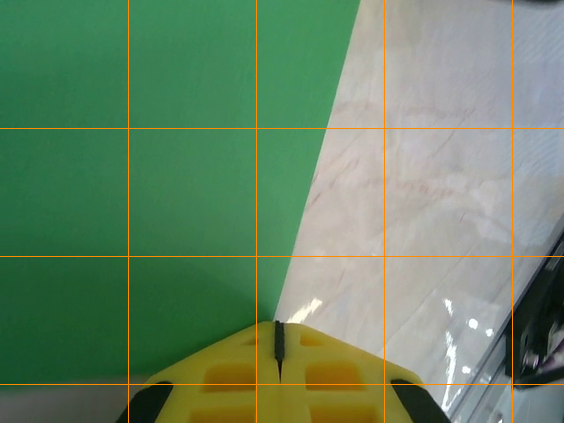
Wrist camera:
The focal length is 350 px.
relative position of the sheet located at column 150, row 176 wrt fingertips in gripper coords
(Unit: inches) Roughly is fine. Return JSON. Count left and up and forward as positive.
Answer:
{"left_in": 1, "up_in": 2, "forward_in": 0}
